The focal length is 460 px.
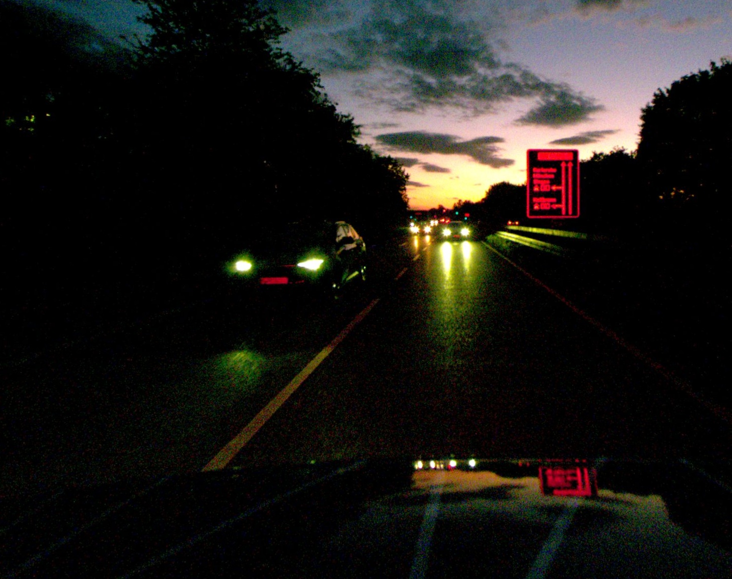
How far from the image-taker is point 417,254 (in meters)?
22.5

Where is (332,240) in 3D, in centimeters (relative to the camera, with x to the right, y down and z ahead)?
(-65, -105, 1026)

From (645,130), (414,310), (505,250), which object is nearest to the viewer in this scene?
(414,310)

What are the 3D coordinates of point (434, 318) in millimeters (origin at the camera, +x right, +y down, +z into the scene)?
(1210, 503, 7978)

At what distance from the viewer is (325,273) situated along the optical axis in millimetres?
9098

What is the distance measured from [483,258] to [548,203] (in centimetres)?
497

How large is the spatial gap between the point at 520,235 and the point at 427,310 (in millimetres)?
15055

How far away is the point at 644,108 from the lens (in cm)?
3124

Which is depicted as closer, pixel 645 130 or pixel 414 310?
pixel 414 310

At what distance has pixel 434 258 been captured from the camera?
19.8 metres

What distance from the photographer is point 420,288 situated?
11.4 meters

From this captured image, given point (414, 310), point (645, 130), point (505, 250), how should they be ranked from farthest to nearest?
point (645, 130)
point (505, 250)
point (414, 310)

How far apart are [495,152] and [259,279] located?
15746mm

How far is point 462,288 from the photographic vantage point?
36.5 ft

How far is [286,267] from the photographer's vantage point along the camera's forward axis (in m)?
8.74

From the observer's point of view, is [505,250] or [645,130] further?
[645,130]

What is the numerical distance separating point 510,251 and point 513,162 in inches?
210

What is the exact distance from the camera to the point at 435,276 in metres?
13.7

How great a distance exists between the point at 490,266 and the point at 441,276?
2920mm

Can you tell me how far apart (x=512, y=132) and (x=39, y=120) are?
32.2m

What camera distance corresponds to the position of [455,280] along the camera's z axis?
12.6 metres

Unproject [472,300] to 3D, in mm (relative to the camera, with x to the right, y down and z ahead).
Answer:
(2198, 257, 9394)
